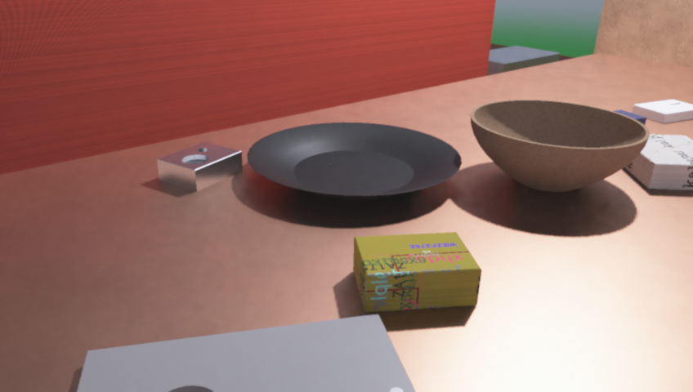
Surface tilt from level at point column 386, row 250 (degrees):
0
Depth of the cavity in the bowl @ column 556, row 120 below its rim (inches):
2.2
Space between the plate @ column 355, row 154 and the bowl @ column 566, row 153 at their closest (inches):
0.8
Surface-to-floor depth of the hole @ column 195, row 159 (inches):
0.2
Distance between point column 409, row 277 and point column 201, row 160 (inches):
11.2
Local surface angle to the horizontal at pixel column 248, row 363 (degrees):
0
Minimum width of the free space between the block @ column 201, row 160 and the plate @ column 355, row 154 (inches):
0.3
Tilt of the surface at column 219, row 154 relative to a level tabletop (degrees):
1
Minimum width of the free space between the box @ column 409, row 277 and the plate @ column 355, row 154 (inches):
3.1
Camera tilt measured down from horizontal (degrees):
24
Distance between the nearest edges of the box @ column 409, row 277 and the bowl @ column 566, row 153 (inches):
5.2
